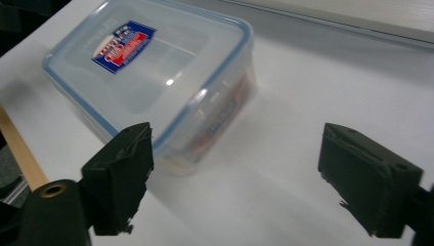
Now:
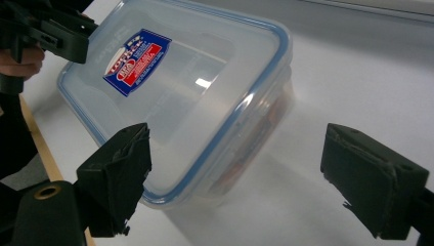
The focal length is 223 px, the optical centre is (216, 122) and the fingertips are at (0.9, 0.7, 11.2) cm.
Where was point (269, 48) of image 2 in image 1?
[235, 39]
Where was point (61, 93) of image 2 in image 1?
[48, 74]
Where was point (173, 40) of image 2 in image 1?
[157, 31]
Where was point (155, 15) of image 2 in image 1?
[141, 11]
